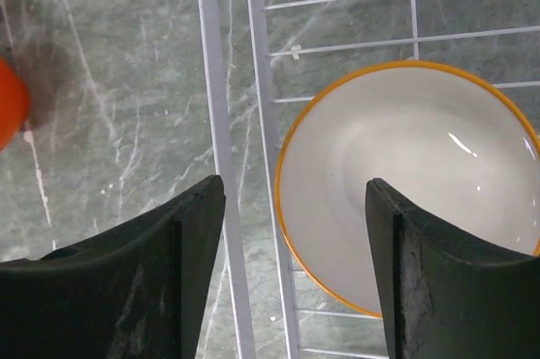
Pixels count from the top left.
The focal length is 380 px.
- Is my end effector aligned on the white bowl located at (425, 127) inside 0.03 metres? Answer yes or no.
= no
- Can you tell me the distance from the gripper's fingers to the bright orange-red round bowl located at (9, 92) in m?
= 0.277
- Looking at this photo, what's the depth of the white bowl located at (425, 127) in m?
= 0.157
